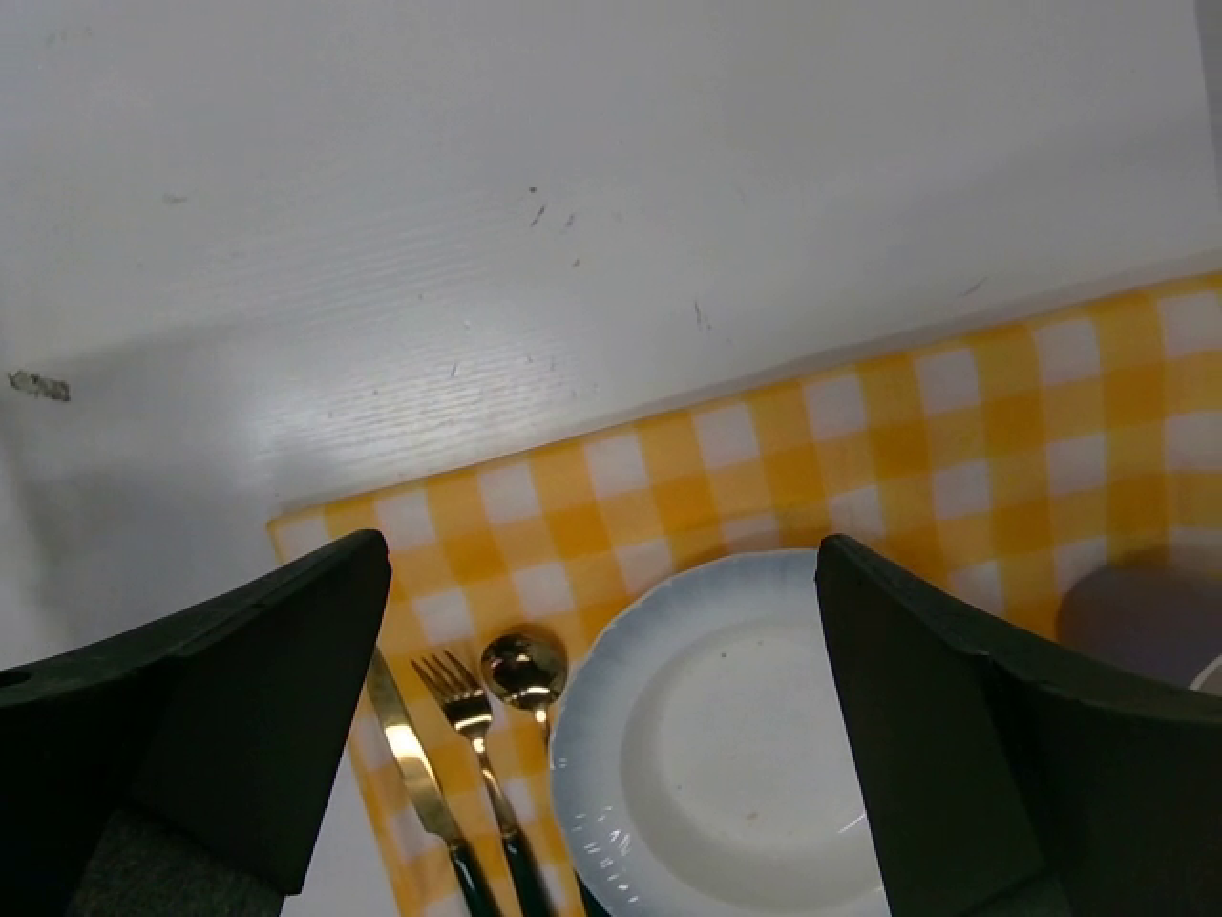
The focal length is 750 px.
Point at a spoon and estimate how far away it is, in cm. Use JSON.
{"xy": [524, 667], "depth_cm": 35.2}
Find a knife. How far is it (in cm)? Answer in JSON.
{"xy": [422, 784], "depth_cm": 37.3}
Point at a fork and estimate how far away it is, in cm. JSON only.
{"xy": [461, 696], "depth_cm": 36.6}
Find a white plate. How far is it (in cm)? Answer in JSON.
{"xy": [707, 793], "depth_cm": 36.3}
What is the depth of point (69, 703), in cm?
6.8
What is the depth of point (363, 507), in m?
0.349
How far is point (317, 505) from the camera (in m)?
0.356
